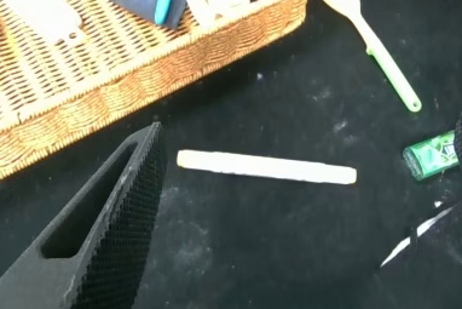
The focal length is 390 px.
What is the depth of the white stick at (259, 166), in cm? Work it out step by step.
Real span ≈ 15.4 cm
Edges: (177, 158), (356, 176)
Apparent span = sqrt((356 - 177)^2 + (176 - 158)^2) = 180 px
Distance = focal length * real span / apparent span = 390 * 15.4 / 180 = 33.4 cm
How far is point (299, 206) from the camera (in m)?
0.335
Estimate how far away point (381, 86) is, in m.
0.388
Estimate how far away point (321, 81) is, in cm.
38.1
